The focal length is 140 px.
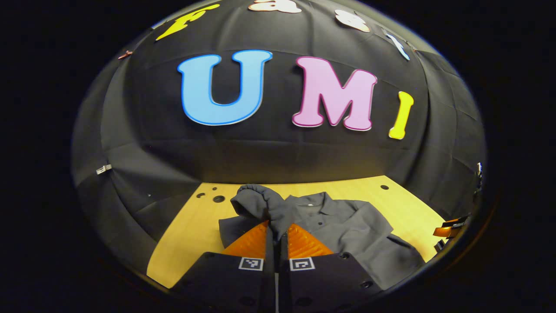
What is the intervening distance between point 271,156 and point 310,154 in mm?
160

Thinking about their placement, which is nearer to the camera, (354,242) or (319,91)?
(354,242)

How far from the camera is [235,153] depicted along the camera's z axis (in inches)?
20.98

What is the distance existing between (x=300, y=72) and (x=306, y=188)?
550mm

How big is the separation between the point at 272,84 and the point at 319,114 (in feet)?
0.672

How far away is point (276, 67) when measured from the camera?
1.213ft

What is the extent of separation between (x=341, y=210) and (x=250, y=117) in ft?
1.661

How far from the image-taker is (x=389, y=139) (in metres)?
0.539

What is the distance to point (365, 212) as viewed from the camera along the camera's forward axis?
0.433 metres

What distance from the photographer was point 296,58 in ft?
1.168

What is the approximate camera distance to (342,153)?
1.860 feet

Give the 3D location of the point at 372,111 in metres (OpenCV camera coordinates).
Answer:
(0.409, -0.231, 0.461)

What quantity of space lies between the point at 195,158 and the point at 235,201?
0.477m

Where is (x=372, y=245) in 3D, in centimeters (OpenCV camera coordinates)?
(28.5, 29.1, 25.9)

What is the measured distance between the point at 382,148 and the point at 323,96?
1.442 ft

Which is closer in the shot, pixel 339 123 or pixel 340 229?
pixel 340 229

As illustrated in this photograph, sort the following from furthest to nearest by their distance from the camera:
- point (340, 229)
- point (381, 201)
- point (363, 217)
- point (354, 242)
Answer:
point (381, 201)
point (363, 217)
point (340, 229)
point (354, 242)

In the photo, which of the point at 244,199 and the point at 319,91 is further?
the point at 319,91

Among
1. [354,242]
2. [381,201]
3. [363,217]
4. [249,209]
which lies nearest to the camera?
[249,209]

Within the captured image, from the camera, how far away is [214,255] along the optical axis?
0.062m

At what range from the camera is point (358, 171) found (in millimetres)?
640

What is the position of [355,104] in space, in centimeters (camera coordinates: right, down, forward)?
(30.8, -24.5, 44.4)

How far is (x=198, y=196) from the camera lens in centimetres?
53.1
